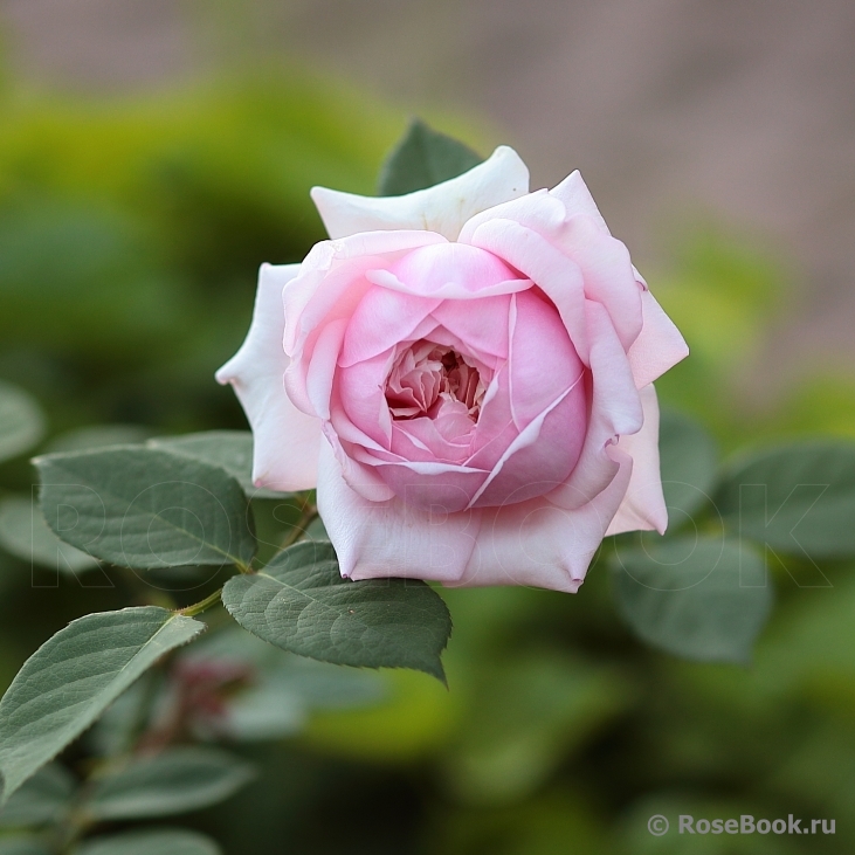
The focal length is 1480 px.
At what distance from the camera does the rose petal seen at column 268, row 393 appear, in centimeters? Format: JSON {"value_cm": 29.7}
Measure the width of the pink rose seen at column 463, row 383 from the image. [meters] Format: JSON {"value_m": 0.085}
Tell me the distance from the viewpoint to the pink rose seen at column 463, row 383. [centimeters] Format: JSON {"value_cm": 28.7}
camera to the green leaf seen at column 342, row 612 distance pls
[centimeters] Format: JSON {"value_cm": 27.7}
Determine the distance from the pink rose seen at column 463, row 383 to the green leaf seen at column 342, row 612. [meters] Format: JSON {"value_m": 0.050}
